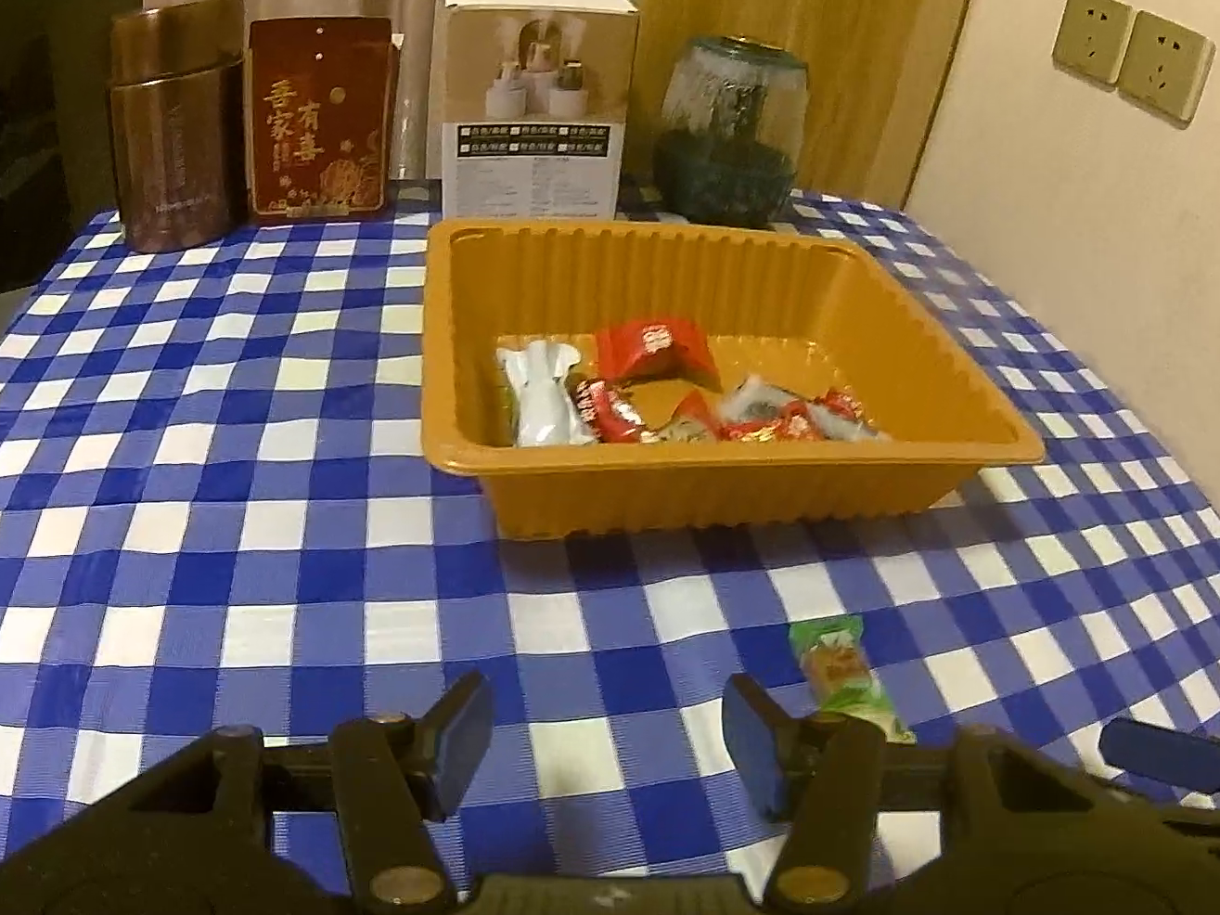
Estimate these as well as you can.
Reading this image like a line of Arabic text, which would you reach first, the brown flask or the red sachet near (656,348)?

the red sachet

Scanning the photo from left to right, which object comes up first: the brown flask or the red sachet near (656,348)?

the brown flask

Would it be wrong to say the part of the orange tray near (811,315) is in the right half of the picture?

no

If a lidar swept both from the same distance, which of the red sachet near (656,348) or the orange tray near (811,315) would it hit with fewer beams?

the red sachet

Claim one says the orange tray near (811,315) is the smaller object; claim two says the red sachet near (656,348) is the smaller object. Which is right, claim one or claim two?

claim two

